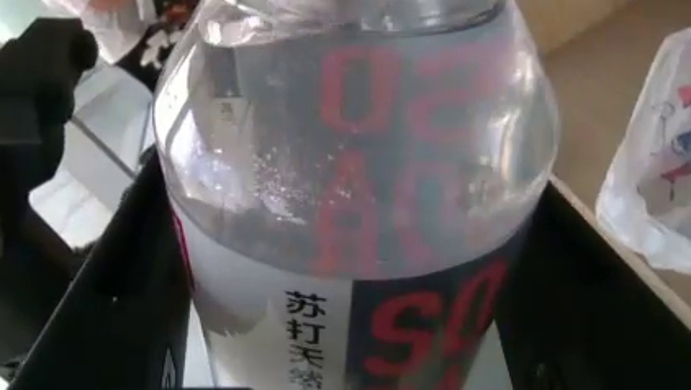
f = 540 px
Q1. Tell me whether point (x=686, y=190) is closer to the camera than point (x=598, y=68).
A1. Yes

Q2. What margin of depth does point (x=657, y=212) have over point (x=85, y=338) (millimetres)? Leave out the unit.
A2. 533

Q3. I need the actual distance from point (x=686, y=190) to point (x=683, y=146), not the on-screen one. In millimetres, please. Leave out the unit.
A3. 48

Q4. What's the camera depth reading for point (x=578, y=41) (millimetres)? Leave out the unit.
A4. 882

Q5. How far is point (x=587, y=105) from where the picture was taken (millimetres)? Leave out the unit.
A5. 826

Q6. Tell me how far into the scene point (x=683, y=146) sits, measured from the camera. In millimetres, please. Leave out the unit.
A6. 623

